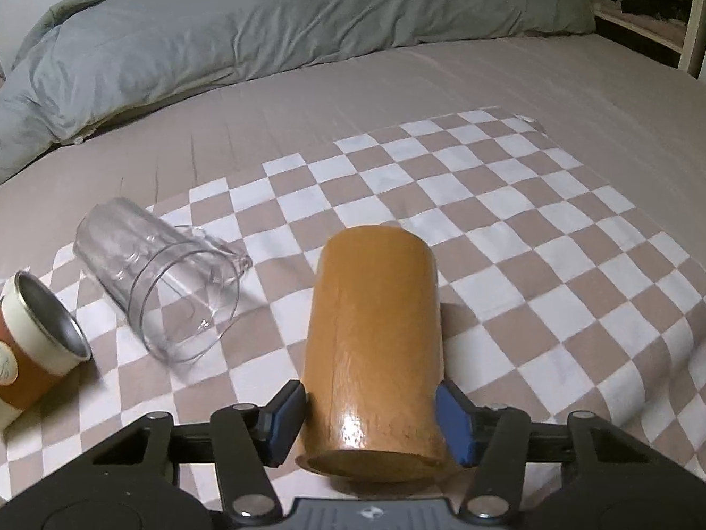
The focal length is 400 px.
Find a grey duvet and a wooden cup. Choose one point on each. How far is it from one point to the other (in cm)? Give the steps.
Grey duvet: at (225, 13), depth ≈ 69.5 cm
Wooden cup: at (372, 366), depth ≈ 15.5 cm
Gap in the image plane ≈ 75.3 cm
Depth gap = 69.5 − 15.5 = 54.0 cm
Straight-line distance = √(gap in the image plane² + depth gap²) = √(75.3² + 54.0²) = 92.7 cm
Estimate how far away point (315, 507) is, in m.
0.062
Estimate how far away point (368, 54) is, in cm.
85.3
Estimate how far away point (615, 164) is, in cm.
52.2
